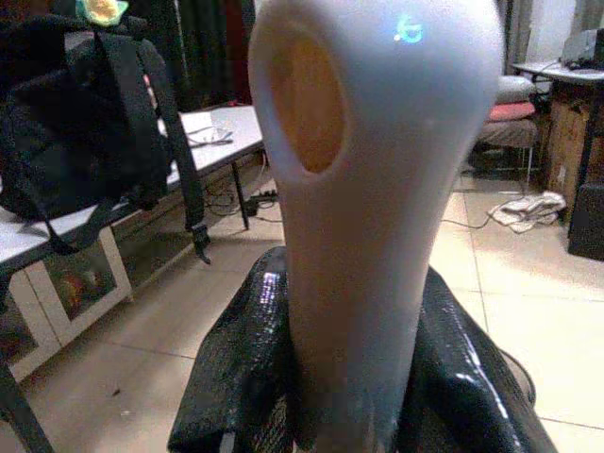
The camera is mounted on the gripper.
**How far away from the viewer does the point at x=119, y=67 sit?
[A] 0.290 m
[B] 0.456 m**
B

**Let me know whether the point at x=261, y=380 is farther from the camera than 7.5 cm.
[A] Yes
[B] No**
B

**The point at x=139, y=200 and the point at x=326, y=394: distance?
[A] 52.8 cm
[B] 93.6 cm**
A

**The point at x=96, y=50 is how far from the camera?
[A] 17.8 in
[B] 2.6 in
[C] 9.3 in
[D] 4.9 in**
A

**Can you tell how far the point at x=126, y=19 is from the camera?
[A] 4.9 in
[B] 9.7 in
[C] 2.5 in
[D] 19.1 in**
D

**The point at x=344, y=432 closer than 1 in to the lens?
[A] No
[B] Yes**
A

